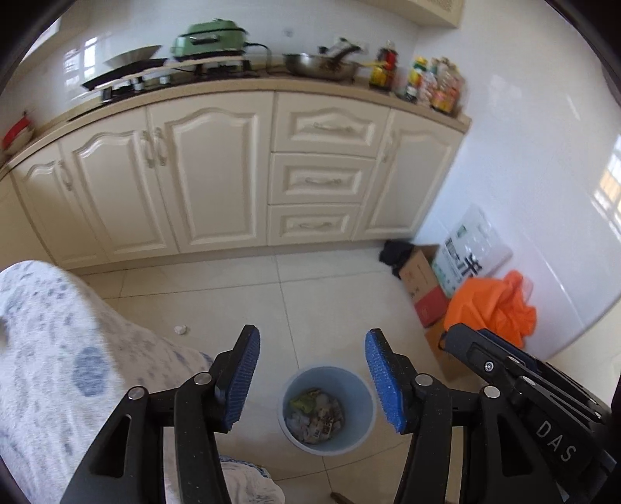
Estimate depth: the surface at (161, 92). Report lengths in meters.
0.439
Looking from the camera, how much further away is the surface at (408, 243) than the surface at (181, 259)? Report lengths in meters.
0.264
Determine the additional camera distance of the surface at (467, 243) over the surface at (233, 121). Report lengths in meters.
0.174
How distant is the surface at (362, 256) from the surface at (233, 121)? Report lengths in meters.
0.875
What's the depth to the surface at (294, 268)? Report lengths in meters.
1.089
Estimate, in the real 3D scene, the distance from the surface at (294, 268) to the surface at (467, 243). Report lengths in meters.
0.743
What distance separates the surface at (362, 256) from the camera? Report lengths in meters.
1.209
